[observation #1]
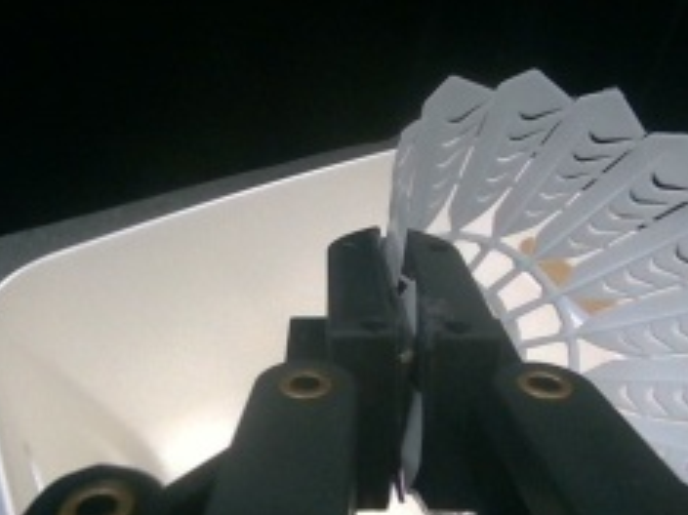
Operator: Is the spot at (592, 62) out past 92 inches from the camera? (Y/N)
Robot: N
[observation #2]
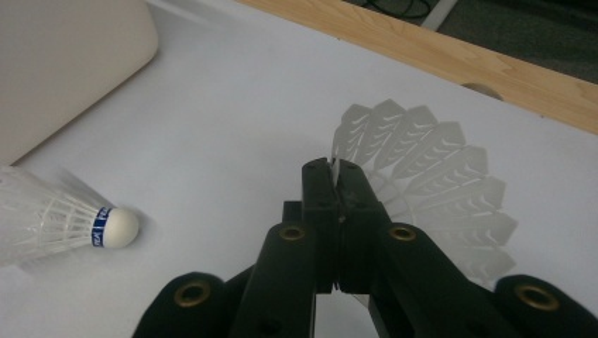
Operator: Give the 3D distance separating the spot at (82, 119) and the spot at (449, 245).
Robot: Approximately 11.8 inches
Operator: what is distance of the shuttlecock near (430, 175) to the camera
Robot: Approximately 6.4 inches
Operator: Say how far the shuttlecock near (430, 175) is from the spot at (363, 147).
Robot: Approximately 1.5 inches
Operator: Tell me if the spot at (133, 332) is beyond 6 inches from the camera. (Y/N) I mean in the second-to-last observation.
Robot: Y
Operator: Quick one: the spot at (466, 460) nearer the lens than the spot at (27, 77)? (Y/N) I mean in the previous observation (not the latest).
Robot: Y
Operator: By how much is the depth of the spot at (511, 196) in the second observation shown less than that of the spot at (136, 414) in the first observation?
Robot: 4.0 inches
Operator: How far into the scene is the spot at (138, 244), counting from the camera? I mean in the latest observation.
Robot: Approximately 8.2 inches
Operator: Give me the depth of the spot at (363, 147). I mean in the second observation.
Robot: Approximately 6.6 inches
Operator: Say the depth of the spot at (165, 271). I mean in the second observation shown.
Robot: Approximately 7.8 inches
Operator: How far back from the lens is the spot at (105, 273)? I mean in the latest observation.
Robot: Approximately 7.8 inches
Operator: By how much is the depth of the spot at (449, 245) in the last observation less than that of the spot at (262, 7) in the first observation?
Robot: 39.9 inches
